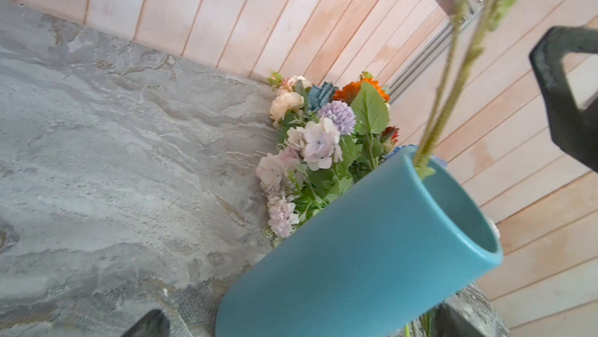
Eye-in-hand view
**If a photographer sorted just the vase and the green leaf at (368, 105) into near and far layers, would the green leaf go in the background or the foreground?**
The background

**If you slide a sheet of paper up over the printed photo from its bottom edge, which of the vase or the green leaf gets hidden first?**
The vase

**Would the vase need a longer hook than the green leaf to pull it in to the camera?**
No

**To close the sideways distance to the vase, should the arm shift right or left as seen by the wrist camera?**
Right

